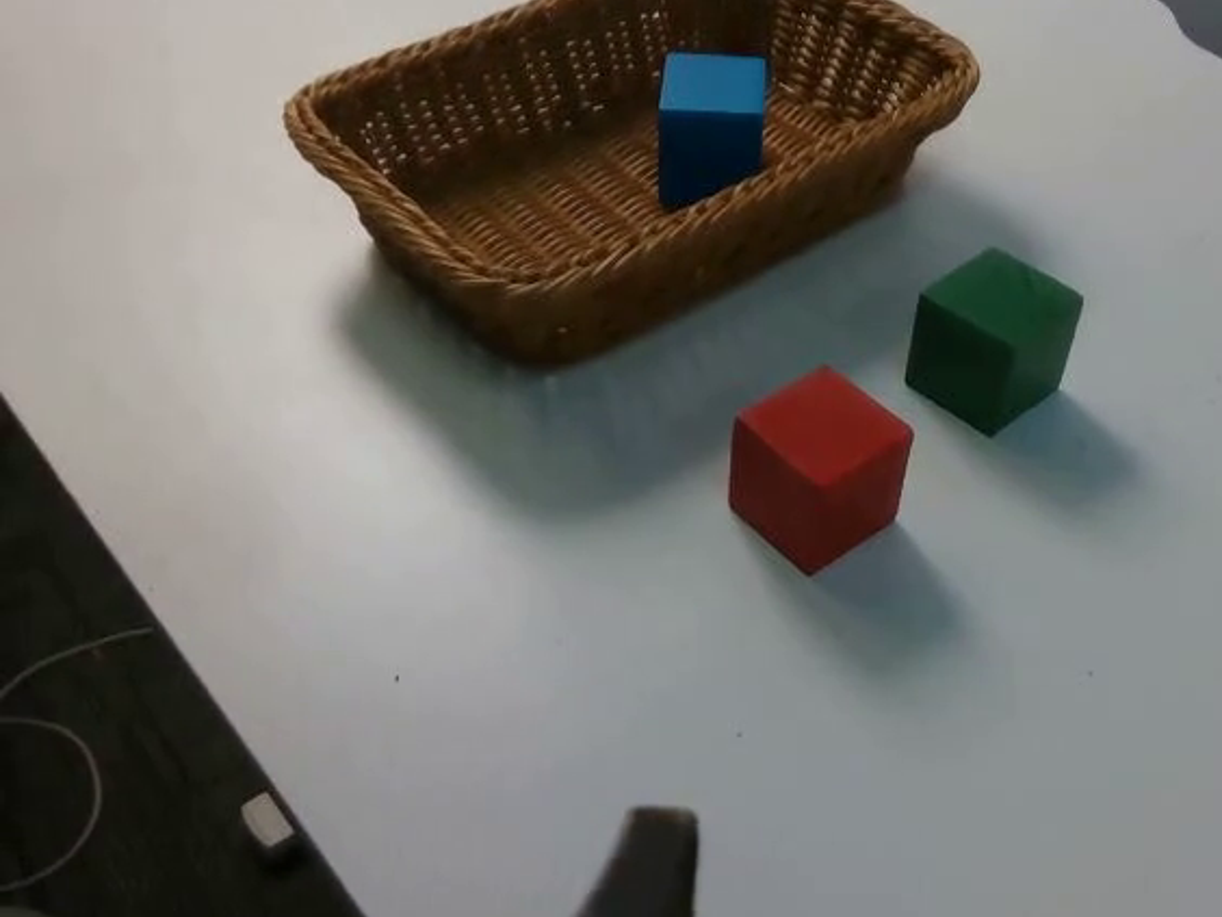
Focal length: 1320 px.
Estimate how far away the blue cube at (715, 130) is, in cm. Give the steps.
Physical size ≈ 4.9 cm
Opposite edges: (659, 130), (763, 130)
Size in pixels = 763 − 659 = 104 px
Depth = focal length × physical size ÷ size in pixels = 1320 × 4.9 ÷ 104 = 62.2 cm
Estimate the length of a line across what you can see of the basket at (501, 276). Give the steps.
Physical size ≈ 29.7 cm
Opposite edges: (379, 246), (941, 30)
Size in pixels = √((941 − 379)² + (246 − 30)²) = 602 px
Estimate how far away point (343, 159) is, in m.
0.58
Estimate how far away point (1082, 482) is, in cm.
54.9
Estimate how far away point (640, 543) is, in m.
0.52
